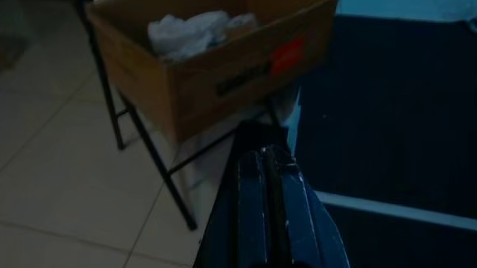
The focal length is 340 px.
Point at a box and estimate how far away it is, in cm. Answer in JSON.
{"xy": [187, 95], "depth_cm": 56.6}
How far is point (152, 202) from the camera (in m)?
0.992
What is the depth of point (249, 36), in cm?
58.7
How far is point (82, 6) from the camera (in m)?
0.742
